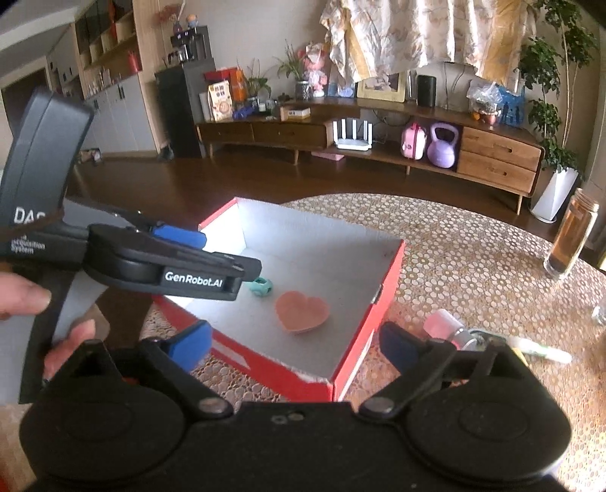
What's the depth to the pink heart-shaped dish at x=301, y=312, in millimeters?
Estimated at 366 mm.
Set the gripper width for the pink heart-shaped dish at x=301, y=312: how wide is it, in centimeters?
Something like 7.1 cm.
